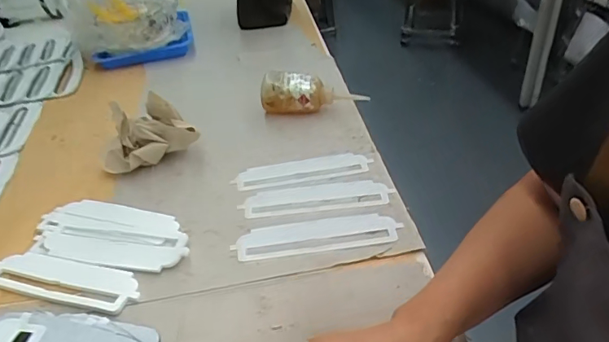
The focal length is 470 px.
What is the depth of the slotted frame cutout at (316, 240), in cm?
54.1
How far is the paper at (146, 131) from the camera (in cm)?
68.4
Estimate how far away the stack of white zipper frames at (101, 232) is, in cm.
57.1
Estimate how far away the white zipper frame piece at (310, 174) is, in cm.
65.3
